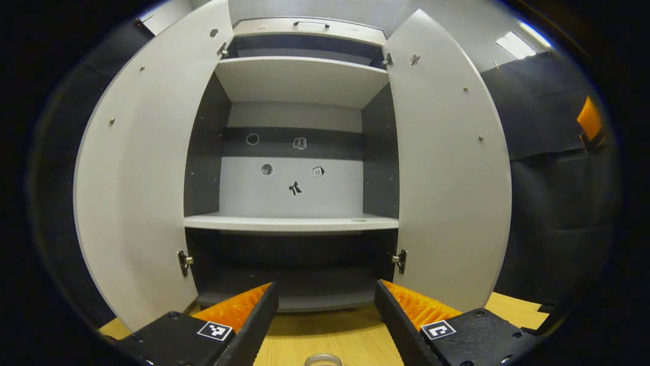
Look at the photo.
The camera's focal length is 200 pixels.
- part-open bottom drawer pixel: no part-open bottom drawer visible
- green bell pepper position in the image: not in frame
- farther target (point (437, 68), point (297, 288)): point (297, 288)
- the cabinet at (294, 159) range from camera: 0.63 m
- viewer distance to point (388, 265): 0.43 m
